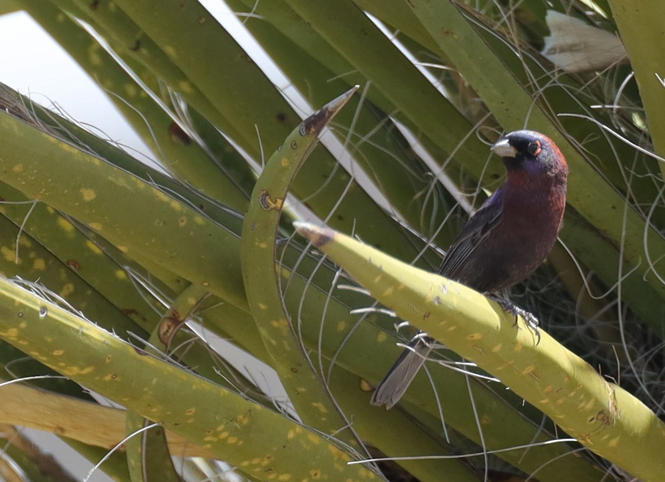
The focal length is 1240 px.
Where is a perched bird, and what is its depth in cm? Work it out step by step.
Location: (499, 238)
Opposite edges: (389, 406), (556, 148)
Size in pixels = √((556 − 389)² + (406 − 148)²) = 307 px
Physical size ≈ 11.9 cm
Distance = focal length × physical size / size in pixels = 1240 × 11.9 / 307 = 48.1 cm
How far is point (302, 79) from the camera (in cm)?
53.5
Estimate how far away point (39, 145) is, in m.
0.345
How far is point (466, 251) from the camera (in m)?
0.498
